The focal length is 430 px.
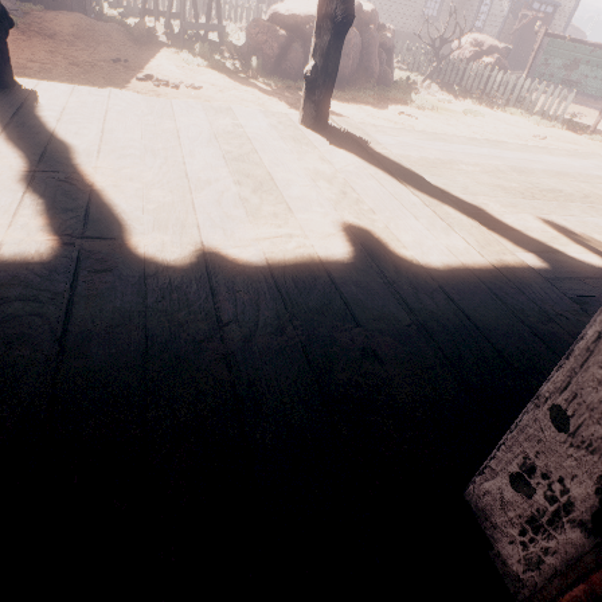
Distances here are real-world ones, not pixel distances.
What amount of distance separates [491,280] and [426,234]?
1.57ft

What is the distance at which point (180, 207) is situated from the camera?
2.19 meters

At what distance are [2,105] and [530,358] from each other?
3443 millimetres

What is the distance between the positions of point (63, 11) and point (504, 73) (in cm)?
1404

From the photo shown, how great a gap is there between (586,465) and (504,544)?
0.33 metres

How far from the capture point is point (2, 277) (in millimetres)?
1486

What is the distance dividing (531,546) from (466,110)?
1318cm

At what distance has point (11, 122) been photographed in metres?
2.65

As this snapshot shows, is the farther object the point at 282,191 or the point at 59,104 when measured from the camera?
the point at 59,104

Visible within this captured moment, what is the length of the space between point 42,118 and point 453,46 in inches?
679

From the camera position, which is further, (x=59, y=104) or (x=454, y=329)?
(x=59, y=104)

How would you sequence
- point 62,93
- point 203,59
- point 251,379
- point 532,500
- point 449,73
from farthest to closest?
point 449,73 → point 203,59 → point 62,93 → point 251,379 → point 532,500

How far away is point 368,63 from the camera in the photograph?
38.8ft

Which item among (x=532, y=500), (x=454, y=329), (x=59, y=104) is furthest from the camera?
(x=59, y=104)

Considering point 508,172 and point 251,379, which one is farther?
point 508,172

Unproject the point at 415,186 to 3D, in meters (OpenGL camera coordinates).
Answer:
(0.82, 0.82, -3.09)

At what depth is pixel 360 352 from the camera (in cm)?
150

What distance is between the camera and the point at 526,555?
3.01 feet

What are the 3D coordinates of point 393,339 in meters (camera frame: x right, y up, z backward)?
(0.34, -0.14, -1.60)

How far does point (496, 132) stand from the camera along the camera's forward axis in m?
10.8

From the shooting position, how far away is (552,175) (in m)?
4.20

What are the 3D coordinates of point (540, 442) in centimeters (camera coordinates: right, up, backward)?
(50, -29, -88)

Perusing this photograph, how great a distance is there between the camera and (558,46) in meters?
13.8
